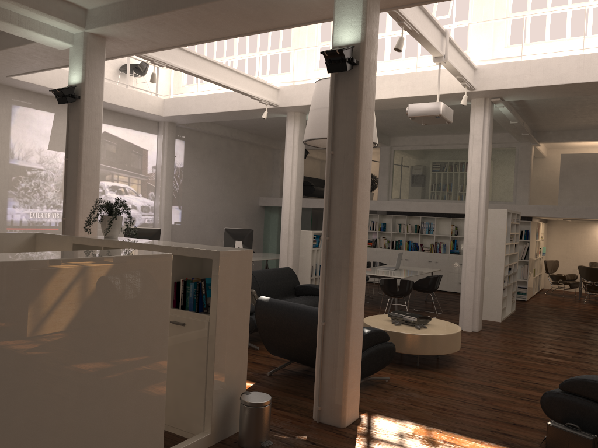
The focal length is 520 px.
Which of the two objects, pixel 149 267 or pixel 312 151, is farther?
pixel 312 151

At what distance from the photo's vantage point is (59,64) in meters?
10.0

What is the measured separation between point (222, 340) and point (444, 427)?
108 inches

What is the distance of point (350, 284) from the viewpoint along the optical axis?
5628 mm

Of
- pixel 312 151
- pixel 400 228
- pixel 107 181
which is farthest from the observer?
pixel 312 151

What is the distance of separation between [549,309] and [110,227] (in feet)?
42.5

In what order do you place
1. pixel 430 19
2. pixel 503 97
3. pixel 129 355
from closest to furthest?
pixel 129 355 < pixel 430 19 < pixel 503 97

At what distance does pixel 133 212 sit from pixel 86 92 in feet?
25.3

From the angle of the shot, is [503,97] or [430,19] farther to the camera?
[503,97]

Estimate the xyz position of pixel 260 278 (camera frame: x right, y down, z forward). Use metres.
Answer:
(-0.78, 1.12, 10.58)

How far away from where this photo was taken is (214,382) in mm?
5063

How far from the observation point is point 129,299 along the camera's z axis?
13.5 feet

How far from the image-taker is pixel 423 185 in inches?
724

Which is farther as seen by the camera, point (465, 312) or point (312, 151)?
point (312, 151)

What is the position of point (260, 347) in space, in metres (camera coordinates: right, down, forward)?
(-0.67, 2.13, 8.92)

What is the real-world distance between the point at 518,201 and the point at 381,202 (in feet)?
14.5

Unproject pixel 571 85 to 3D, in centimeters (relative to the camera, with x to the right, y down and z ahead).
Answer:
(511, -260, 971)

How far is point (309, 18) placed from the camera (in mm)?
7087

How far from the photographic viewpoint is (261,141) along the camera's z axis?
20.2 metres

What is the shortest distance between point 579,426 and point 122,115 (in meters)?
13.6

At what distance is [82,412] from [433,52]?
7.16 meters

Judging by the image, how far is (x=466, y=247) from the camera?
11182 millimetres

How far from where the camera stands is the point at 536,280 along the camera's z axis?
707 inches
